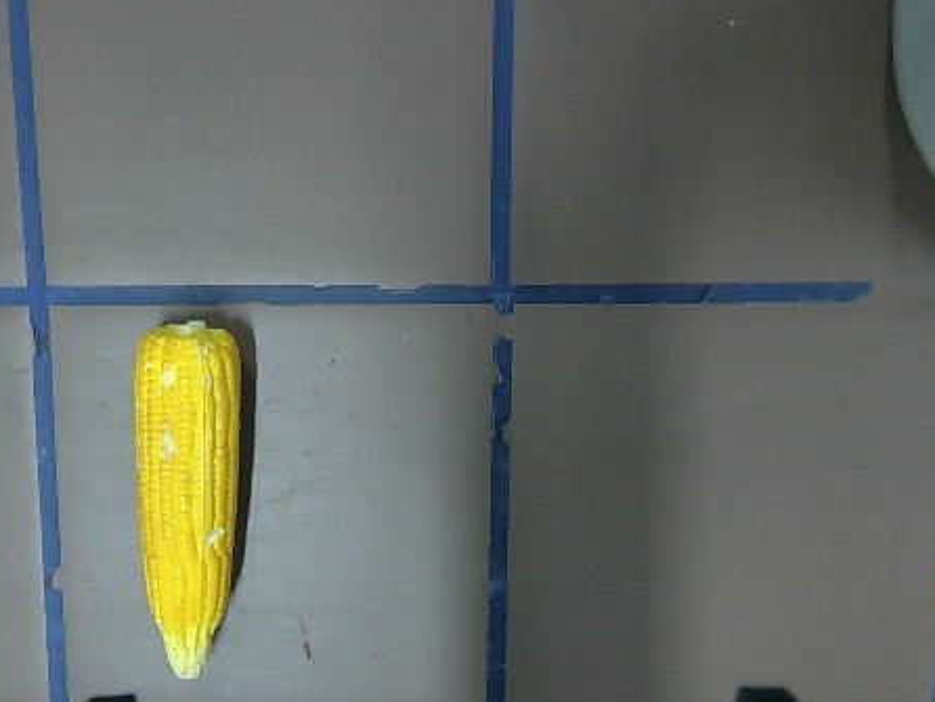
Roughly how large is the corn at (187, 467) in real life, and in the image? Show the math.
Real size ≈ 18.7 cm
Opposite edges: (187, 323), (187, 677)
Size in pixels = 677 - 323 = 354 px
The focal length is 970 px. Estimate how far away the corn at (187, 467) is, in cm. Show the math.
Depth = focal length * real size / size in pixels = 970 * 18.7 / 354 = 51.2 cm
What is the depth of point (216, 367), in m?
0.473
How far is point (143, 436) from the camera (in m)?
0.478
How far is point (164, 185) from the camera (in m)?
0.498
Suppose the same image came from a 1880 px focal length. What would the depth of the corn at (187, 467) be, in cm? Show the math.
Depth = focal length * real size / size in pixels = 1880 * 18.7 / 354 = 99.3 cm
